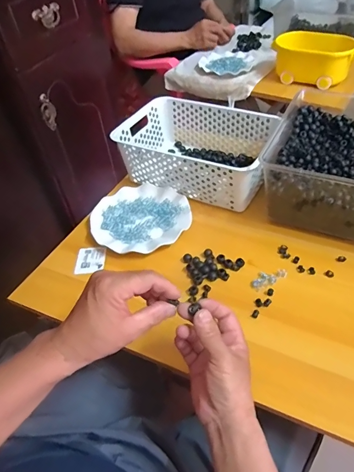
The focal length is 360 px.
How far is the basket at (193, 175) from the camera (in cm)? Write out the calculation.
Edge pixels: (109, 134), (262, 179)
Real span ≈ 33.9 cm
Span in pixels = √((262 − 109)² + (179 − 134)²) = 159 px
Depth = focal length × real span ÷ span in pixels = 360 × 33.9 ÷ 159 = 76.8 cm
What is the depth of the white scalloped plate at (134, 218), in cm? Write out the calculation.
Edge pixels: (89, 218), (192, 218)
Real span ≈ 19.6 cm
Span in pixels = 192 − 89 = 103 px
Depth = focal length × real span ÷ span in pixels = 360 × 19.6 ÷ 103 = 68.5 cm
